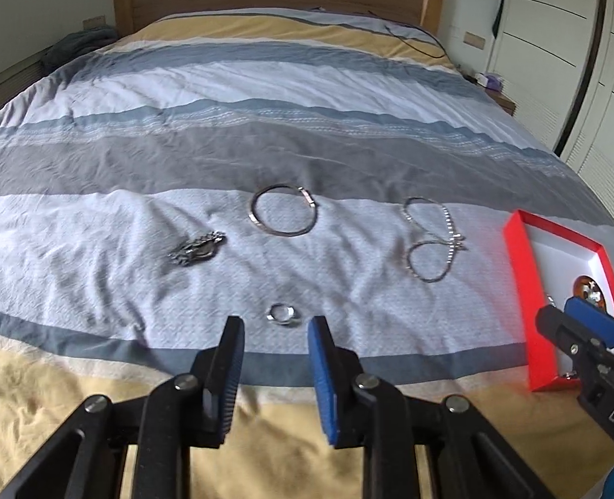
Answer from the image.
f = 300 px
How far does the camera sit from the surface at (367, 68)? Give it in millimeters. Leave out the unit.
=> 779
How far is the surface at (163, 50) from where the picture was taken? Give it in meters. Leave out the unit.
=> 0.829
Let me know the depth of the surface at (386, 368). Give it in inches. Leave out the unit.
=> 8.2
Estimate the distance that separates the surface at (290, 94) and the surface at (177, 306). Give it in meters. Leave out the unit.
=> 0.465
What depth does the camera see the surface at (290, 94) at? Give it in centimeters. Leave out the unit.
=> 52.4
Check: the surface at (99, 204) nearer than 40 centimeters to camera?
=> yep
